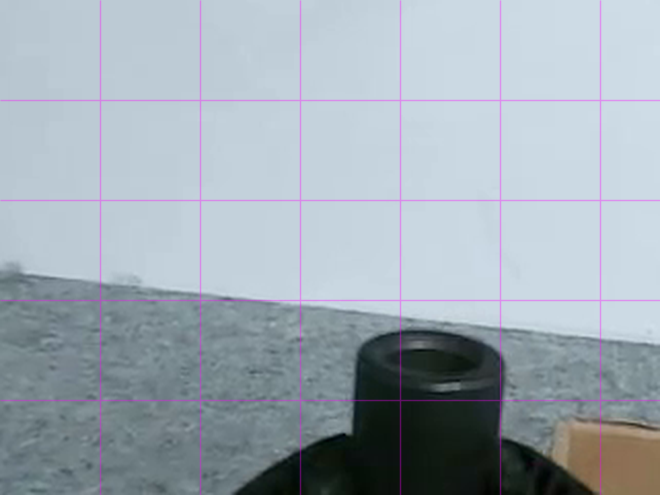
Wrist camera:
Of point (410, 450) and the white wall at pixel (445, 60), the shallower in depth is point (410, 450).
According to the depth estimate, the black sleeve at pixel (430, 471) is 11.9 centimetres from the camera.
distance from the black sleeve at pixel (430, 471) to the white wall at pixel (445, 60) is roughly 33.5 centimetres
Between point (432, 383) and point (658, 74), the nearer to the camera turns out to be point (432, 383).
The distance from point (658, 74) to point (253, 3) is 18.8 centimetres.
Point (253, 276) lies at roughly 49.2 centimetres from the camera.
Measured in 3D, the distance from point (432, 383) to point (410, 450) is 0.9 centimetres.
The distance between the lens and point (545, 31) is 41.7 centimetres.
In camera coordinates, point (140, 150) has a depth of 47.6 centimetres.
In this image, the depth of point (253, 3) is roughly 43.7 centimetres.
